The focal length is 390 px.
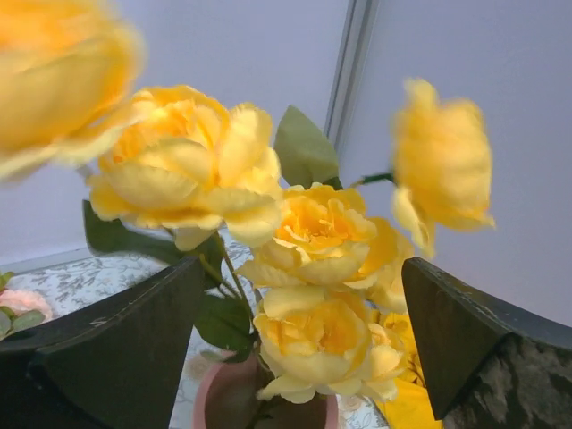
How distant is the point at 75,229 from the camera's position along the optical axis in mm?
618

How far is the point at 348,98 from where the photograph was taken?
61.8 cm

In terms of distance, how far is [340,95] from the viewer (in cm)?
62.1

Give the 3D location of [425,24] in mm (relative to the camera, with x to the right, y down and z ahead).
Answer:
(166, -226, 452)

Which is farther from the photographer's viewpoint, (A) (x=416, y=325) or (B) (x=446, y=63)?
(B) (x=446, y=63)

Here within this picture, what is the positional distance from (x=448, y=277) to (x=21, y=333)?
0.109m

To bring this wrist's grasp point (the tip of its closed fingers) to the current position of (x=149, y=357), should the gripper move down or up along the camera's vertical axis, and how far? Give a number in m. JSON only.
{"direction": "down", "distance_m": 0.018}

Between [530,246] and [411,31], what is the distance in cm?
29.1

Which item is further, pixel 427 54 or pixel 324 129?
pixel 324 129

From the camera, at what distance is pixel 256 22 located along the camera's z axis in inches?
20.02

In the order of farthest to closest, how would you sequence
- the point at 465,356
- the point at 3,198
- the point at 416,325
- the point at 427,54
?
1. the point at 3,198
2. the point at 427,54
3. the point at 416,325
4. the point at 465,356

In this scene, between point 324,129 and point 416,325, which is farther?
point 324,129

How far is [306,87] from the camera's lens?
60.6cm

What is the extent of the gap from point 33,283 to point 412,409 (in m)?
0.562

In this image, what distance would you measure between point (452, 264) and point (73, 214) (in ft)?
1.815

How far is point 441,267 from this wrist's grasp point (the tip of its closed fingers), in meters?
0.416

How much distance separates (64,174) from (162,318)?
1.717 ft

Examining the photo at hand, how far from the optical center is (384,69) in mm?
535

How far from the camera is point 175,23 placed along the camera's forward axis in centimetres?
47.3

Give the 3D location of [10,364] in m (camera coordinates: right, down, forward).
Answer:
(-0.039, 0.021, 0.056)

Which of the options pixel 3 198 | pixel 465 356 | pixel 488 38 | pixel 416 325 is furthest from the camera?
pixel 3 198

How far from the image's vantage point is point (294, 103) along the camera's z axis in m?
0.619

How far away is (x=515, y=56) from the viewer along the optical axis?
1.177ft

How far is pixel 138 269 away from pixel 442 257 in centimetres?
46.0

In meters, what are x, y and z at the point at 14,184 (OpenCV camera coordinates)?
(-0.362, -0.040, 0.530)

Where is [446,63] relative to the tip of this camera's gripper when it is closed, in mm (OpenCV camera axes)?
(178, -193, 287)

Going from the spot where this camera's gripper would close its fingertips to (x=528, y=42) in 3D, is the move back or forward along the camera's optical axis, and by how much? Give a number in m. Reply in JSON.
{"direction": "forward", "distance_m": 0.195}
